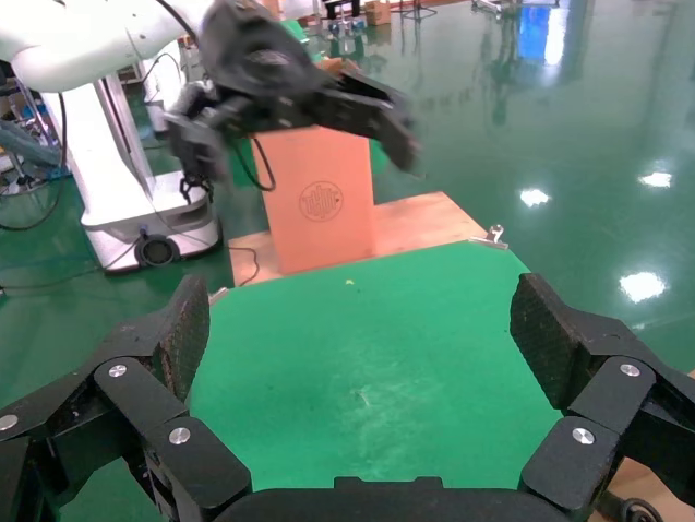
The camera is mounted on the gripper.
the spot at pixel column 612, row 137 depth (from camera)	2.23 meters
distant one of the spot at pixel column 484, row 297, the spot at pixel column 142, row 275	the spot at pixel column 142, row 275
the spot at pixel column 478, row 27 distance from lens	4.06 meters
